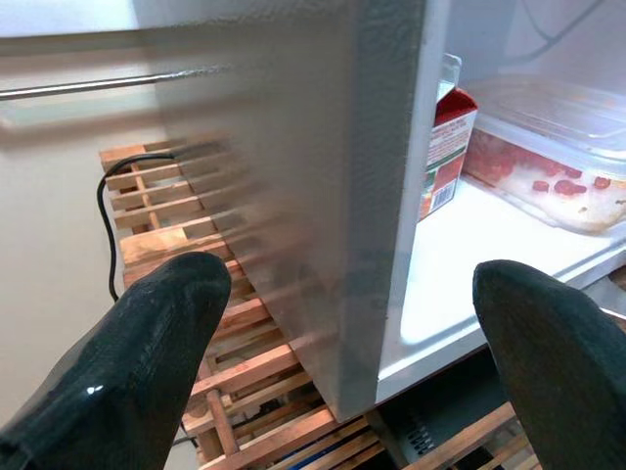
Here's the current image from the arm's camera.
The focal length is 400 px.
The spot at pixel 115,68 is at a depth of 43.8cm.
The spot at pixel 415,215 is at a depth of 14.1cm.
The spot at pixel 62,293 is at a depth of 54.9cm.
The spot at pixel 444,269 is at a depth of 26.1cm.
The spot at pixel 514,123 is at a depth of 30.6cm.
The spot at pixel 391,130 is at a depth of 11.2cm.
